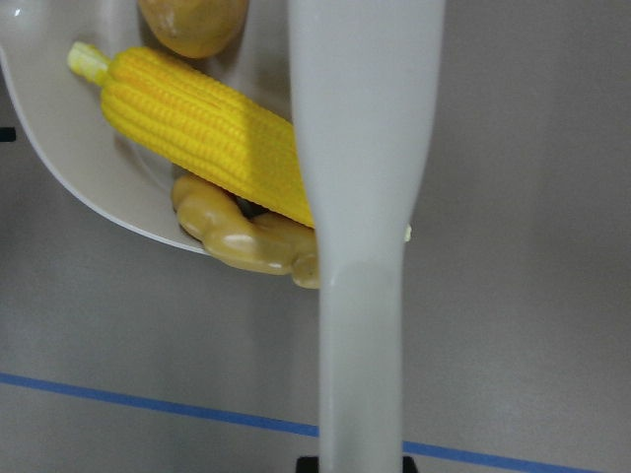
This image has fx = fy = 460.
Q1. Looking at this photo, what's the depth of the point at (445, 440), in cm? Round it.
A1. About 33 cm.

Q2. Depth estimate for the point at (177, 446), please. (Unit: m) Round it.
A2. About 0.37 m.

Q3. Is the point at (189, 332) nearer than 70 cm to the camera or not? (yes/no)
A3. Yes.

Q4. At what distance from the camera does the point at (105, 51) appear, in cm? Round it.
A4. About 27 cm.

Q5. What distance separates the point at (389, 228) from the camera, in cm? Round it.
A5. About 12 cm.

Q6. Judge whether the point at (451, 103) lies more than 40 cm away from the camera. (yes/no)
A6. No.

